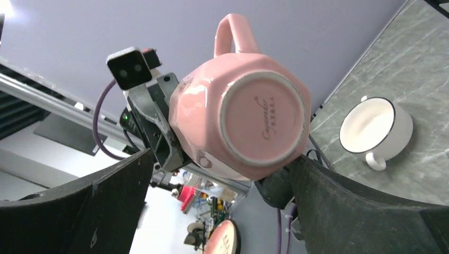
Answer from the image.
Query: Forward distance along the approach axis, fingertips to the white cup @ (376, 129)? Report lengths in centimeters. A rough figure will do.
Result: about 18 centimeters
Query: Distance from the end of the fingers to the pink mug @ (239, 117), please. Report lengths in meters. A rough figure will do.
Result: about 0.05 meters
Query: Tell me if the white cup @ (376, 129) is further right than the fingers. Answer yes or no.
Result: yes
